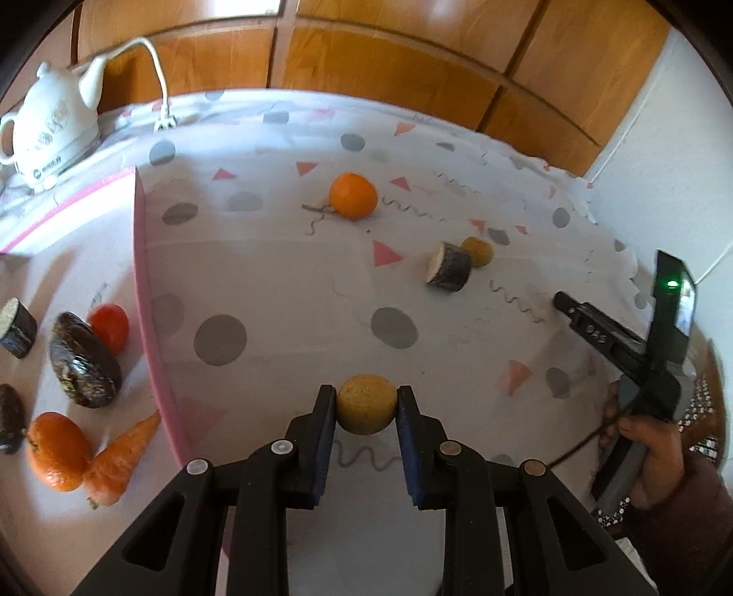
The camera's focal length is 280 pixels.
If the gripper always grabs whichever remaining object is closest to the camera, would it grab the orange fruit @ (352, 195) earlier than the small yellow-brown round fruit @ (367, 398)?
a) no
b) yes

a

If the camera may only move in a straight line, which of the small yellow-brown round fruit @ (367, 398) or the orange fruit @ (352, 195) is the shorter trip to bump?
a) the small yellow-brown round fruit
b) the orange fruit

a

